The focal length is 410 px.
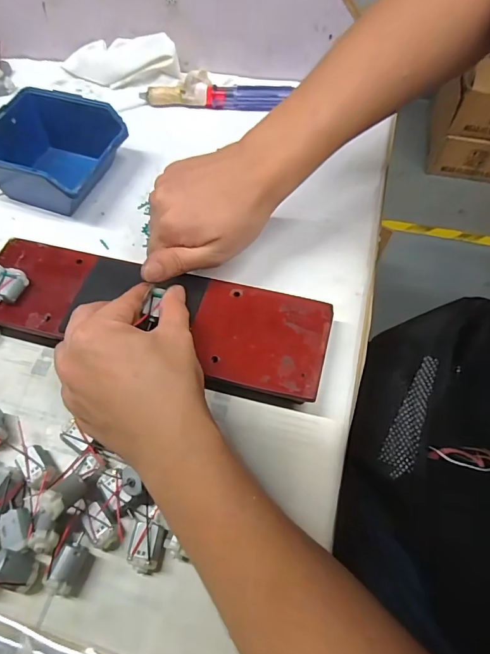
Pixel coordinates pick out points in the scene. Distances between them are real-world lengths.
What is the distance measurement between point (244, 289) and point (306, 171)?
0.10 metres

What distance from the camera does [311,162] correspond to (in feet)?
1.05

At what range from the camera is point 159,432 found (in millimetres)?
209

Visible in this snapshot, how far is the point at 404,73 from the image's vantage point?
1.016 ft

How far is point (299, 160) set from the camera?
315 millimetres

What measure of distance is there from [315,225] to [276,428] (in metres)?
0.20

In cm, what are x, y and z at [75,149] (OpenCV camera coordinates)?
(-19.3, -19.7, 45.4)

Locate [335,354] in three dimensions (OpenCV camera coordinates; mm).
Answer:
(69, 24, 332)

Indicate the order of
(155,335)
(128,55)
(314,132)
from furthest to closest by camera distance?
(128,55), (314,132), (155,335)

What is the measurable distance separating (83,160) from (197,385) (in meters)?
0.35

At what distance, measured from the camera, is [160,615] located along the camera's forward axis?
23.5 cm

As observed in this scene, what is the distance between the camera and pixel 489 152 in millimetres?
1494

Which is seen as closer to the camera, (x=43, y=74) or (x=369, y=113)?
(x=369, y=113)

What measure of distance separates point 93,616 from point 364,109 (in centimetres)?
38.7

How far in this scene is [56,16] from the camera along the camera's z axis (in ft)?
1.69

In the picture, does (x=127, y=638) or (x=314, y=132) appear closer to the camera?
(x=127, y=638)

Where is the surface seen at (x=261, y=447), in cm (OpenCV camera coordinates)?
(0.9, 8.7, 29.0)

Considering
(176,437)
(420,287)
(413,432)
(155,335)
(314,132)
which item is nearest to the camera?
(176,437)

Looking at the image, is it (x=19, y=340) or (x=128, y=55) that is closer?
(x=19, y=340)

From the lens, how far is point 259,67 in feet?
1.69

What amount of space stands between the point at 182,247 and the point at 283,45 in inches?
13.20

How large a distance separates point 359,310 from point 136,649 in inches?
11.20

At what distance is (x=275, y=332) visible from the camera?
31.1 centimetres
